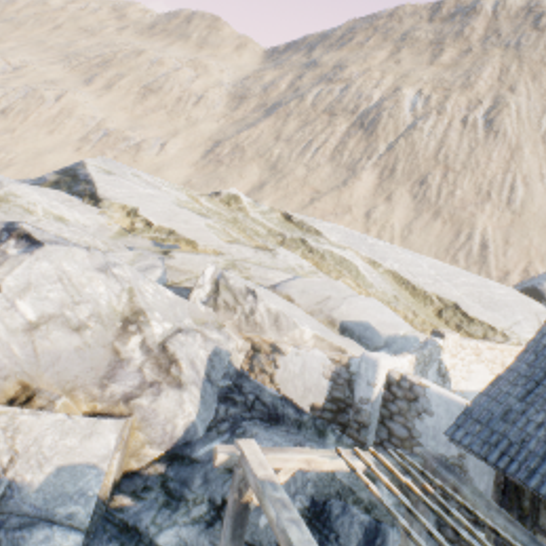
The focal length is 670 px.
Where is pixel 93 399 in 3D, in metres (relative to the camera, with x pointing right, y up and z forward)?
(-3.27, -2.27, 13.54)

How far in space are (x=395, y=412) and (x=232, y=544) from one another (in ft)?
21.6

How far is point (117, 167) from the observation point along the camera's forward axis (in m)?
26.3

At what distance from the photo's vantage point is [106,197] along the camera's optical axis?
24.3 m

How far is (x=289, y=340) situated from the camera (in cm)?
1731

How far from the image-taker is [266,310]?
1733 cm

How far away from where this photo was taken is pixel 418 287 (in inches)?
1043

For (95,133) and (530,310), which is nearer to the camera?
(530,310)

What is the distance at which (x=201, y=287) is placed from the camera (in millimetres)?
17661

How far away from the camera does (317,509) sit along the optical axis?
41.1 feet

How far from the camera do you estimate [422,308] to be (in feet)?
85.6

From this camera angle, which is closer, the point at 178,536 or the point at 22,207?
the point at 178,536

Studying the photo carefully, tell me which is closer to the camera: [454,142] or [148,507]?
[148,507]

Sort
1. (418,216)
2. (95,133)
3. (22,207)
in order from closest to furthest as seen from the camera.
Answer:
1. (22,207)
2. (418,216)
3. (95,133)

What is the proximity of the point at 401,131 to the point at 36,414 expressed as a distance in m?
65.1

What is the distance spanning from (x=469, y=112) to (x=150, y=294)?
64188mm

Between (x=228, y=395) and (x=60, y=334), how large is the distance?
11.9 feet

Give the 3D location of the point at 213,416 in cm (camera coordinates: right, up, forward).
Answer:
(-109, -276, 1417)

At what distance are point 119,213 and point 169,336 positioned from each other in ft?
33.0

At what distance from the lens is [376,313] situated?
2055 centimetres

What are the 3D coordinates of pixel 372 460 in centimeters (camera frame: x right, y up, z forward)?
(147, -262, 997)

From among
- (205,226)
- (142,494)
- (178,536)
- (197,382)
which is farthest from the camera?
(205,226)

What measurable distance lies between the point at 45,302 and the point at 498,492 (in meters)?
8.85
